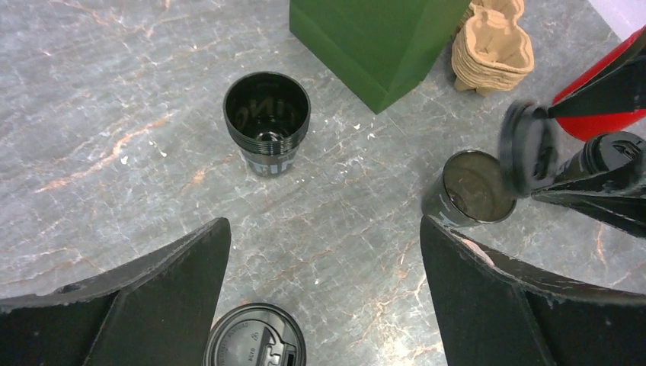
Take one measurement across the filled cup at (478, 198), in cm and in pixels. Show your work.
True span ≈ 8.4 cm
Endpoints: (441, 173), (506, 217)
Span in the image = √((506 − 441)² + (217 − 173)²) = 78 px
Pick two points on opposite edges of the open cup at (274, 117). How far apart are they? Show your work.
True span ≈ 9.0 cm
Endpoints: (235, 141), (308, 97)
Span in the image = √((308 − 235)² + (141 − 97)²) = 85 px
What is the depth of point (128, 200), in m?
0.399
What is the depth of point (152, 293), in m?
0.083
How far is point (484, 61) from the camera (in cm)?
45.5
